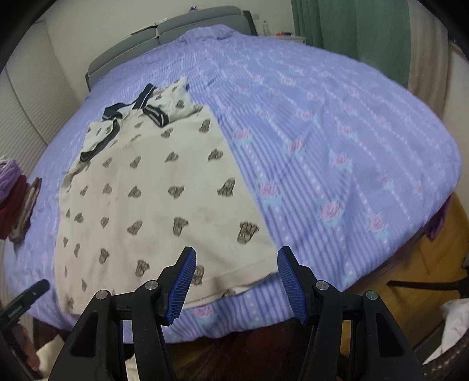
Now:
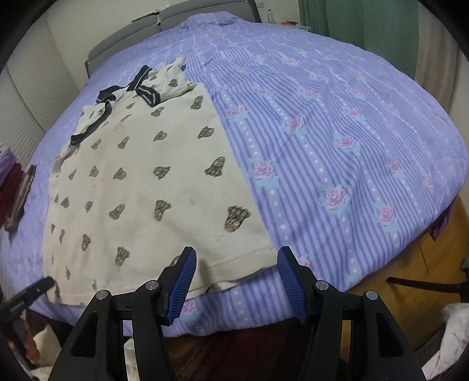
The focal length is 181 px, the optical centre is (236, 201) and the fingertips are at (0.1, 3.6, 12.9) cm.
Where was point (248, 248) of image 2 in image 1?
[258, 257]
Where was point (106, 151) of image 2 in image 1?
[118, 169]
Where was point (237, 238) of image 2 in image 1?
[248, 249]
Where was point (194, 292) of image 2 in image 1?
[211, 298]
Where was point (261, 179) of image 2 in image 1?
[267, 198]
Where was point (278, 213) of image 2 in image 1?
[282, 226]
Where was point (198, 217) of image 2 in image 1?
[213, 232]
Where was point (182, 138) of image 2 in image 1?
[193, 160]
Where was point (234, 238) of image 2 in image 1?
[246, 249]
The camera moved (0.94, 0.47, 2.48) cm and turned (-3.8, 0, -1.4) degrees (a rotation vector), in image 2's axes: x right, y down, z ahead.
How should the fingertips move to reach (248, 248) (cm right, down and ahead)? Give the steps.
Match in image 1: (258, 257)
Lens distortion: small
Without the rotation = (258, 257) rotated by (3.8, 0, 1.4) degrees = (256, 245)
Parallax in x = 256 − 248 = 8 px, too small to triangulate
Estimated depth ≈ 13.5 cm
Right of the camera = (x − centre x) × depth ÷ focal length = (248 − 236) × 13.5 ÷ 181 = 0.9 cm
Down from the camera = (y − centre y) × depth ÷ focal length = (248 − 201) × 13.5 ÷ 181 = 3.5 cm
Offset = (right, down, depth) − fingertips = (0.9, 3.5, 13.5) − (0.1, 3.6, 12.9) = (0.8, -0.1, 0.6) cm
Is that point where the fingertips would close? maybe
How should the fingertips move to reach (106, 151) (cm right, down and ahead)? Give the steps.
Match in image 1: (118, 169)
Lens distortion: too large to triangulate
Estimated depth ≈ 21.3 cm
Right of the camera ≈ -19.6 cm
Down from the camera ≈ -7.6 cm
Offset = (right, down, depth) − fingertips = (-19.6, -7.6, 21.3) − (0.1, 3.6, 12.9) = (-19.7, -11.2, 8.4) cm
Is that point where the fingertips would close? no
